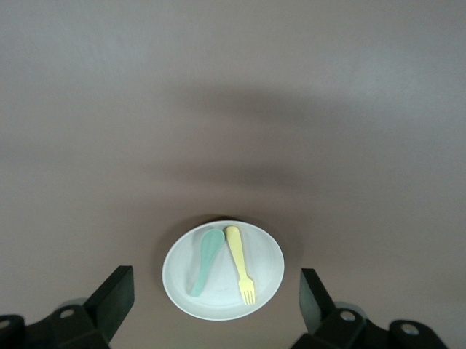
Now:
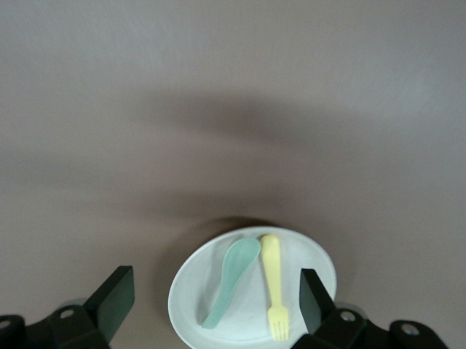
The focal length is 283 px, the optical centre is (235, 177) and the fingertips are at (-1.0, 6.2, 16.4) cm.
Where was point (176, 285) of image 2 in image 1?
[167, 265]
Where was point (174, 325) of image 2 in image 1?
[169, 295]
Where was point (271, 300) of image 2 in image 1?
[239, 274]
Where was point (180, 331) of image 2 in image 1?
[174, 299]
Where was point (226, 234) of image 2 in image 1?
[200, 226]
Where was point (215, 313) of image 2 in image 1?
[198, 285]
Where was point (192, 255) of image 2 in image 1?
[176, 242]
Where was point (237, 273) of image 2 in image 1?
[210, 255]
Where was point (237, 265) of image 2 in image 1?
[210, 248]
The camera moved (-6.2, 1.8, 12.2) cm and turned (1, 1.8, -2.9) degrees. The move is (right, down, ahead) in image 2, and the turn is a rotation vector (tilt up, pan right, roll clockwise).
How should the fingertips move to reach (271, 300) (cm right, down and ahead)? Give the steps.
Same point in image 1: (239, 274)
Lens distortion: small
With the camera's turn undone = (239, 274) rotated by (-1, -1.8, 2.9) degrees = (225, 279)
Disparity in x = 225 - 271 = -46 px
Pixels from centre = 225 - 235 = -10 px
Depth = (focal length * move right - pixels from centre * move ahead) / disparity = (283 * (-6.2) - (-10) * 12.2) / (-46) = (-1754.6 - (-122)) / (-46) = -1632.6 / (-46) = 35.5 cm
Right of the camera: about 4.6 cm
Down from the camera: about 15.5 cm
From the fingertips = (right, down, depth) - fingertips = (4.6, 15.5, 35.5) - (-1.0, 6.2, 16.4) = (5.6, 9.3, 19.1) cm
Would closing now pinch that exact spot? no
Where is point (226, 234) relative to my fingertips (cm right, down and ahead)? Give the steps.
Same point in image 1: (200, 226)
Lens distortion: small
With the camera's turn undone = (200, 226) rotated by (-1, -1.8, 2.9) degrees = (188, 229)
Disparity in x = 188 - 226 = -38 px
Pixels from centre = 188 - 235 = -47 px
Depth = (focal length * move right - pixels from centre * move ahead) / disparity = (283 * (-6.2) - (-47) * 12.2) / (-38) = (-1754.6 - (-573.4)) / (-38) = -1181.2 / (-38) = 31.1 cm
Right of the camera = (x - centre x) * depth / focal length = (226 - 235) * 31.1 / 283 = -1.0 cm
Down from the camera = (y - centre y) * depth / focal length = (234 - 177) * 31.1 / 283 = 6.3 cm
From the fingertips = (right, down, depth) - fingertips = (-1.0, 6.3, 31.1) - (-1.0, 6.2, 16.4) = (0.0, 0.1, 14.7) cm
Would closing now pinch that exact spot? no
